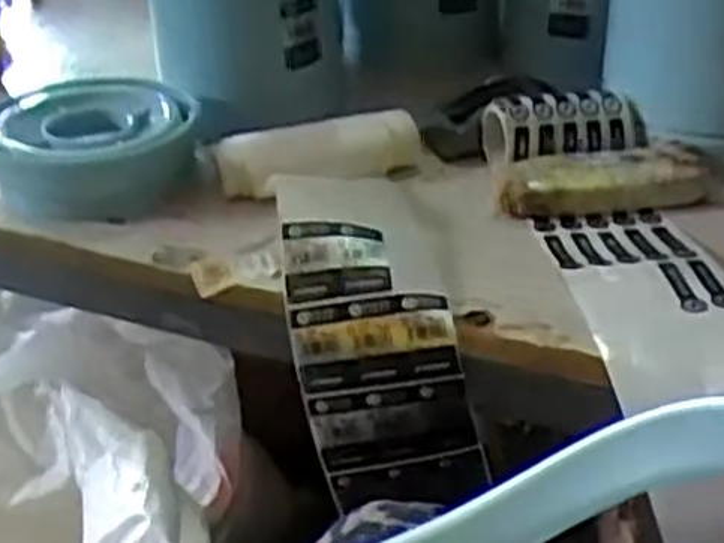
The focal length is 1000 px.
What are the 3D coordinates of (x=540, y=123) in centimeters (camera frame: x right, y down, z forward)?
(12.7, -10.5, 71.5)

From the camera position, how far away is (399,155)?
741 millimetres

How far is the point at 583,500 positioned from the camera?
1.019 feet

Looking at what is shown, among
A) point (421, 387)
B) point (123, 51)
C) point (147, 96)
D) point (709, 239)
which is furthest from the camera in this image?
point (123, 51)

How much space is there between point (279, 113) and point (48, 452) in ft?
1.113

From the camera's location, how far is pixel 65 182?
691 mm

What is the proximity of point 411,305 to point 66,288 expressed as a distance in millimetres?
238

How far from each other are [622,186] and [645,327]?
0.154m

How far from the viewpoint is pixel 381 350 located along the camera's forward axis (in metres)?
0.592

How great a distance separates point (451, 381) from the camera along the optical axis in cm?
58.9

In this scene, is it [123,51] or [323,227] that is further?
[123,51]

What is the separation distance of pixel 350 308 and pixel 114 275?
6.52 inches

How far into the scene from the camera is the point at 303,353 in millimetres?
603

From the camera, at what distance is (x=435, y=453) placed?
616 mm

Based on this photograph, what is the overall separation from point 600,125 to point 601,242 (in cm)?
11.3

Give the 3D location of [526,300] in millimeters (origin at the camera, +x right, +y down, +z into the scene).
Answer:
(99, 17, 599)

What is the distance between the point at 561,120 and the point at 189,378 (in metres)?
0.478

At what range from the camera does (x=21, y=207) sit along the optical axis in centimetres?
70.0

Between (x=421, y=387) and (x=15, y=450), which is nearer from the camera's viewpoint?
(x=421, y=387)

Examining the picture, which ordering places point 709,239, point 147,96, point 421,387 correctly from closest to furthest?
point 421,387
point 709,239
point 147,96

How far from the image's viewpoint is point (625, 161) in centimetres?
69.7

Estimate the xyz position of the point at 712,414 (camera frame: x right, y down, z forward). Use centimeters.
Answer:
(10.1, 4.1, 28.9)

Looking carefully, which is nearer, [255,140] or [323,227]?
[323,227]
